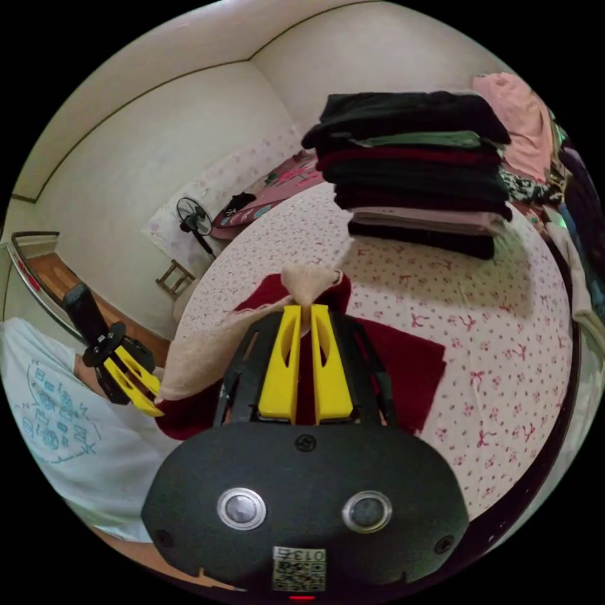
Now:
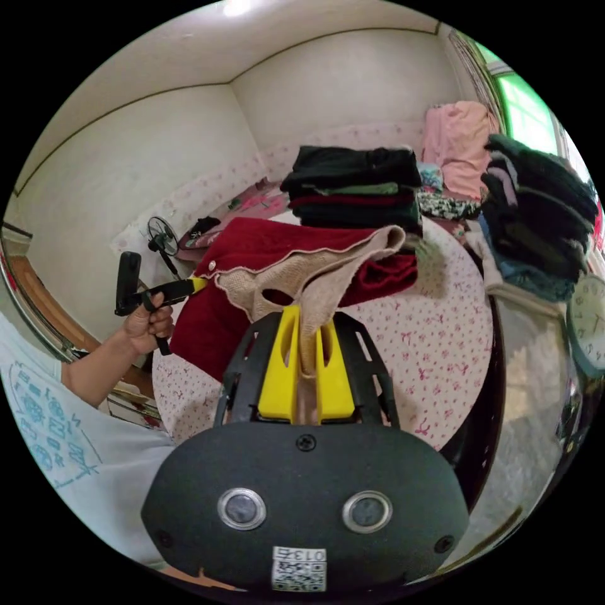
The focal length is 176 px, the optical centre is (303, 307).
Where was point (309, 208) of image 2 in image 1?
[345, 167]
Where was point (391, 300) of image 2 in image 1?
[461, 311]
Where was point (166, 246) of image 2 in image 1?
[199, 226]
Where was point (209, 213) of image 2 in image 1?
[244, 190]
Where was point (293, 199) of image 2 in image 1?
[322, 157]
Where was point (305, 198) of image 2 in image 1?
[338, 153]
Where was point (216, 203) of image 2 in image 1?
[251, 178]
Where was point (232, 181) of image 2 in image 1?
[267, 155]
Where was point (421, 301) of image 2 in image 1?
[503, 319]
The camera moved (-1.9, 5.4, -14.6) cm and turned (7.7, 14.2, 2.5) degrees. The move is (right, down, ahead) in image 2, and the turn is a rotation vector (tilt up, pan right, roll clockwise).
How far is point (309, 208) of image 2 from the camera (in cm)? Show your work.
Match in image 1: (345, 167)
Lens distortion: too large to triangulate
Estimated depth ≈ 47.2 cm
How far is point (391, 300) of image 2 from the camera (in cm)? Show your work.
Match in image 1: (461, 311)
Lens distortion: too large to triangulate
Estimated depth ≈ 43.2 cm
